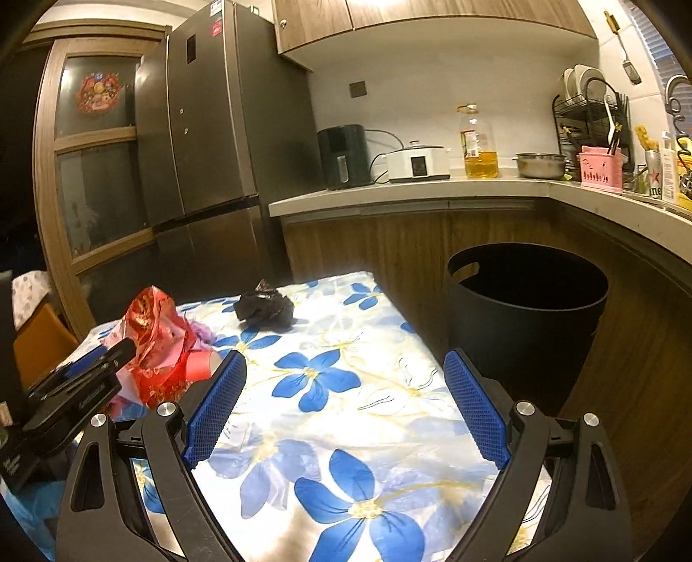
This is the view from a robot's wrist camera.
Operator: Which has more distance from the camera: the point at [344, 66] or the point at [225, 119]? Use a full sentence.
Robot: In this photo, of the point at [225, 119] and the point at [344, 66], the more distant one is the point at [344, 66].
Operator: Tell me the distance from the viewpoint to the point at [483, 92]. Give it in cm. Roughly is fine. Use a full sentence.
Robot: As far as I can tell, the point at [483, 92] is 94 centimeters from the camera.
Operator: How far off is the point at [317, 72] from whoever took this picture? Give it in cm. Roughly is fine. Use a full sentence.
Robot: Measured from the camera, the point at [317, 72] is 116 centimeters away.
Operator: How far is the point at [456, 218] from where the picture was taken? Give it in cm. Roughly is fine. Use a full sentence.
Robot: The camera is separated from the point at [456, 218] by 77 centimeters.
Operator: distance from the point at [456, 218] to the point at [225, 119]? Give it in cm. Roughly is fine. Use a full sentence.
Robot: Taking depth into account, the point at [456, 218] and the point at [225, 119] are 84 centimeters apart.
